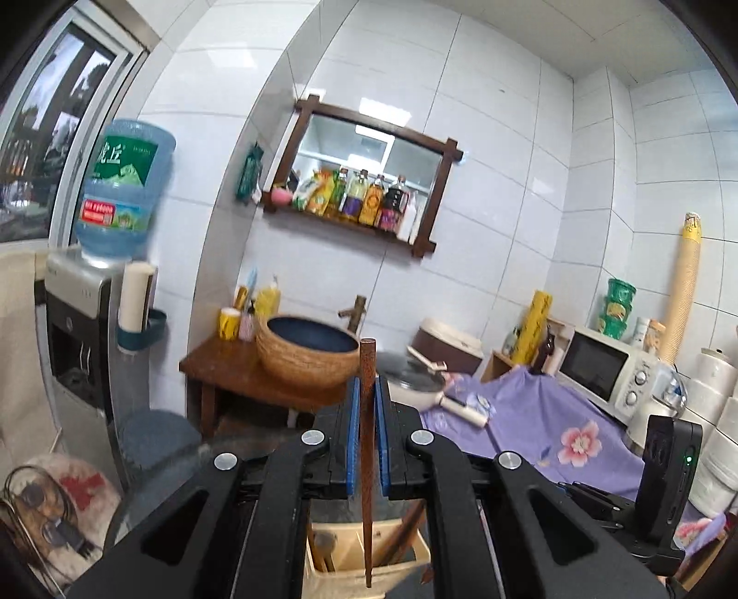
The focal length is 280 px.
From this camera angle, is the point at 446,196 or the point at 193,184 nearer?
the point at 193,184

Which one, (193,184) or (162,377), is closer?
(193,184)

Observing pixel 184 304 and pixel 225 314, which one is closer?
pixel 184 304

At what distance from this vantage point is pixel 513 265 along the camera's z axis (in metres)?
1.285

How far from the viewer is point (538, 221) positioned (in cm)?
125.2

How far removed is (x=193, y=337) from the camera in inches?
32.25

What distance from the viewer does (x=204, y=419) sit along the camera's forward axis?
79.9 cm

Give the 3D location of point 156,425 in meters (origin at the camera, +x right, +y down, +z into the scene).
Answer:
(-0.726, 0.395, 0.709)

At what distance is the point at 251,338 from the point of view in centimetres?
106.9

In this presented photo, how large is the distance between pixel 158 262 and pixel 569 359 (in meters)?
1.577

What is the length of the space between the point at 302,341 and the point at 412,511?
86.3 cm

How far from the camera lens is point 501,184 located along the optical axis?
46.97 inches

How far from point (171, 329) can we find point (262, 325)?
0.324 m

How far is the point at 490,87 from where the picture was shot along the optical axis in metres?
1.069

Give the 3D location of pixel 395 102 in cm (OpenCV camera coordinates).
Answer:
(12.9, -97.2, 106.3)

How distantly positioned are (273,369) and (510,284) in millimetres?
1163

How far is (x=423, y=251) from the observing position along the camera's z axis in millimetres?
1175

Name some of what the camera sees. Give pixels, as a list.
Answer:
- cream utensil box (351, 553)
- dark wooden chopstick (368, 415)
